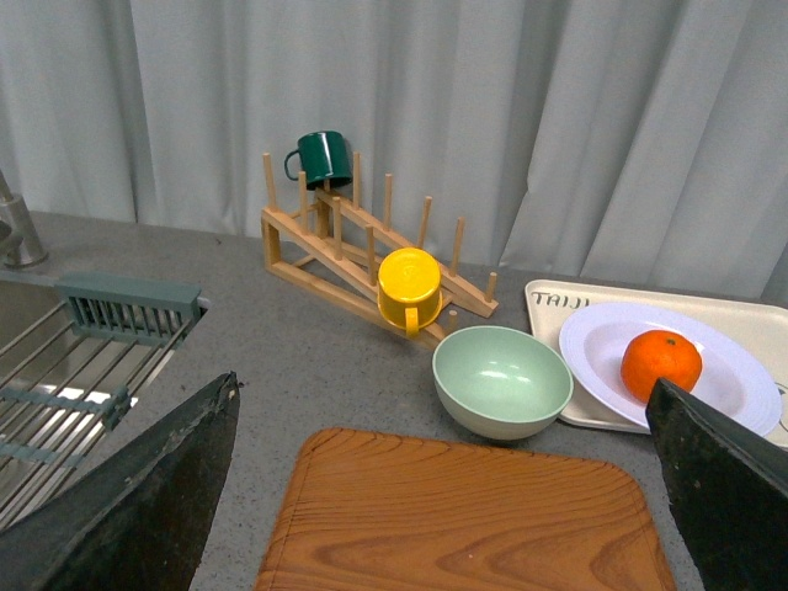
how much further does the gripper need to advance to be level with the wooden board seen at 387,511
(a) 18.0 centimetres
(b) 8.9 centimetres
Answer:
a
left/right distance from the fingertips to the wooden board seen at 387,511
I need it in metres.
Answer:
left 0.015 metres
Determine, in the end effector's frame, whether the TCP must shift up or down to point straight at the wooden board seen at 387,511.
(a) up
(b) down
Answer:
b
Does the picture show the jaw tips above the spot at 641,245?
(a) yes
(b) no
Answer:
b
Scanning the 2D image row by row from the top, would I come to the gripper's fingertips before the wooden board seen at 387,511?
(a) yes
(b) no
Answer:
a
